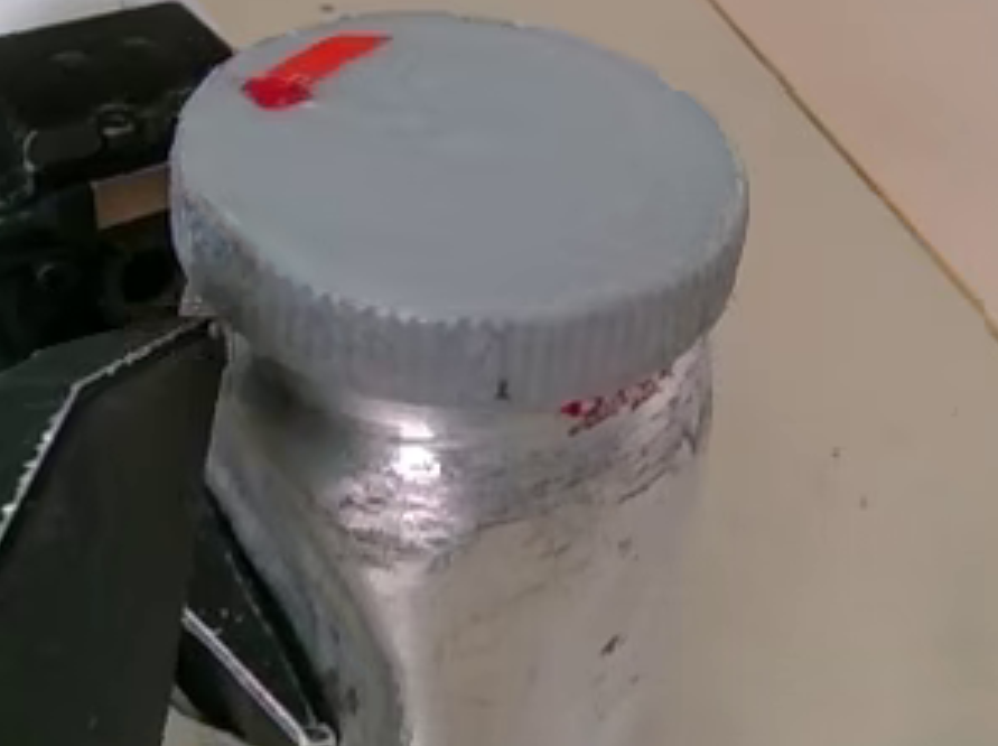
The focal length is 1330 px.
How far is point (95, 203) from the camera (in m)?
0.167
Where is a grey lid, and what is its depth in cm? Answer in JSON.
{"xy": [462, 216], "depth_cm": 11.2}
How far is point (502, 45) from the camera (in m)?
0.140
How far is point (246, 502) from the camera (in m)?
0.126
